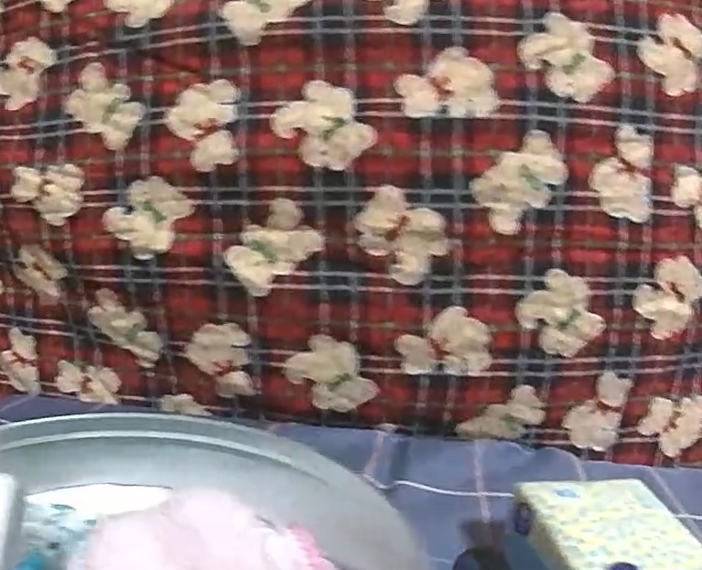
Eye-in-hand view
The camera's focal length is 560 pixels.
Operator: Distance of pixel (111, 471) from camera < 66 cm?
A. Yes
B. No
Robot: A.
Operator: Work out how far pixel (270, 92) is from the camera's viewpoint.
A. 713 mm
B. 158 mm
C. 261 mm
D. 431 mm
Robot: D.
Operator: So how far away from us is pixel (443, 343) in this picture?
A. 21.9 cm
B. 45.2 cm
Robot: B.
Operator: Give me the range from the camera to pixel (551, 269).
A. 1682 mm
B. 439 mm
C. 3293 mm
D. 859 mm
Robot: B.
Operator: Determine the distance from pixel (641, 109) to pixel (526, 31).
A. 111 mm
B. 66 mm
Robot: A.
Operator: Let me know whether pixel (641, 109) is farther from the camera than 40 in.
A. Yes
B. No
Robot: B.
